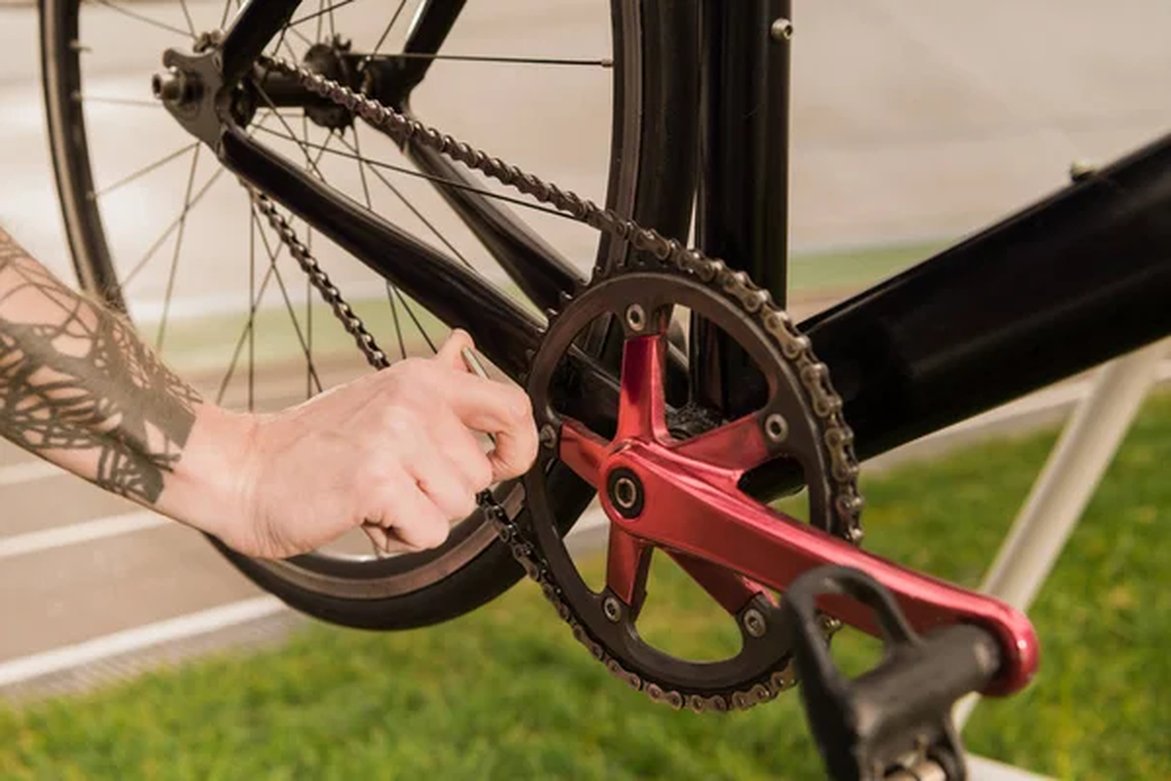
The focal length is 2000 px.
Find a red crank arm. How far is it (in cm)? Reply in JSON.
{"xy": [752, 526], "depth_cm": 82.2}
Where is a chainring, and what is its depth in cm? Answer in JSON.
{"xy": [797, 444], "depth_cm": 81.6}
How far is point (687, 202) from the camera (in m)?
0.90
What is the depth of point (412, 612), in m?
1.05
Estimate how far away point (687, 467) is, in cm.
85.7
